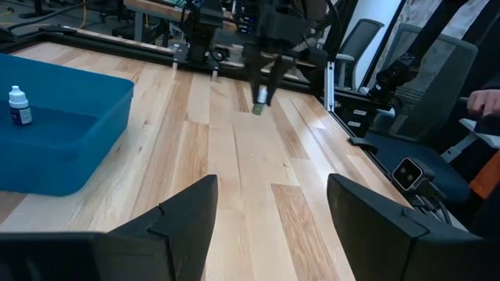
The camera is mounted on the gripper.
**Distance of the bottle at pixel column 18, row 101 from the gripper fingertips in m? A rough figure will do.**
around 0.37 metres

